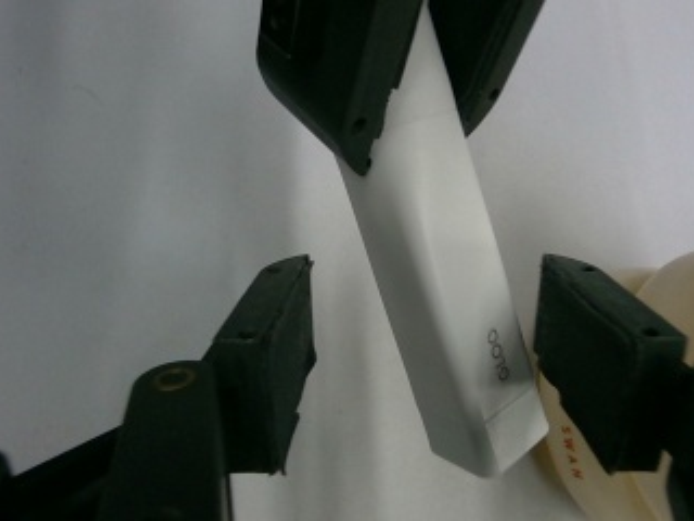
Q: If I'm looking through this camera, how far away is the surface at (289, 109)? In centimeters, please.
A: 8 centimeters
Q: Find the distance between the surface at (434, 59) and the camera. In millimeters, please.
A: 80 millimeters
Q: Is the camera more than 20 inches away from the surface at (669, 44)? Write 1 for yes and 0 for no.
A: 0
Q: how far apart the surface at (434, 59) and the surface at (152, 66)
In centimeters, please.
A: 11 centimeters
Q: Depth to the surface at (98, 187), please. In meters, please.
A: 0.14 meters
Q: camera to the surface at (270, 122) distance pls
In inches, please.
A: 6 inches
